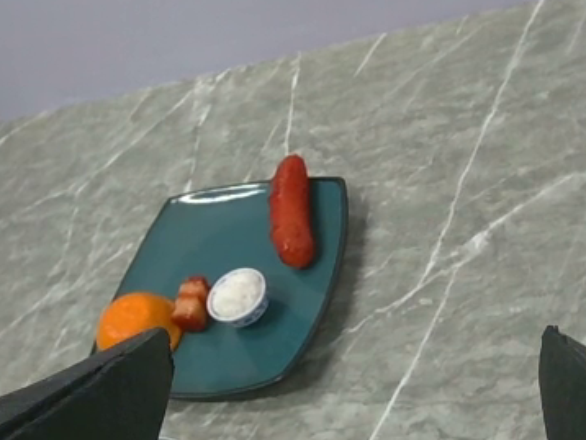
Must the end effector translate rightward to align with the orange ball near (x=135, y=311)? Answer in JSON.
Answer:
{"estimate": false}
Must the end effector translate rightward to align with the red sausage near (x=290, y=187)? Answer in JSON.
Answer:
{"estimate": false}
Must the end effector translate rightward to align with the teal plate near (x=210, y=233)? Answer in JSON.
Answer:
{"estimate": false}
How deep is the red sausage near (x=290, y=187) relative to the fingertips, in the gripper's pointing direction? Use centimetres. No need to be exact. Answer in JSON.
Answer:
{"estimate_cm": 26}
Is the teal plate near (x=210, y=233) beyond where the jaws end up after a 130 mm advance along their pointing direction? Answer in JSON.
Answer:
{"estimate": true}
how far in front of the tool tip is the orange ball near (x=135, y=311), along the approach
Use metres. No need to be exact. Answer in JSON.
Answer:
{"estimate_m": 0.18}
